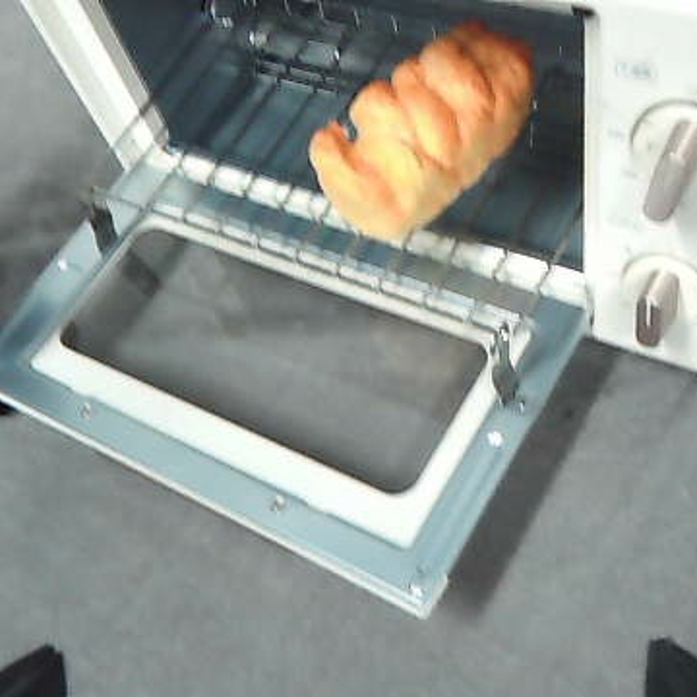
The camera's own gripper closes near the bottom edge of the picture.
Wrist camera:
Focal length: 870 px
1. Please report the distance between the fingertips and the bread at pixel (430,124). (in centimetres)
29.6
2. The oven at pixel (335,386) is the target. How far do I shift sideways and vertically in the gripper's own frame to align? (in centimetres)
left by 1.0, down by 6.0
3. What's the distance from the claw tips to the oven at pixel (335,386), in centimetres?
35.5
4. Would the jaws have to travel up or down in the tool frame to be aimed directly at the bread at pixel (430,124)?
up
